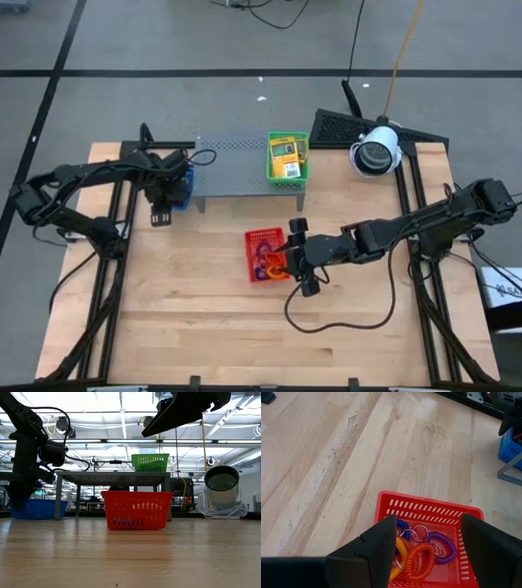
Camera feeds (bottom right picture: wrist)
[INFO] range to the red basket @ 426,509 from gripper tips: 14.9 cm
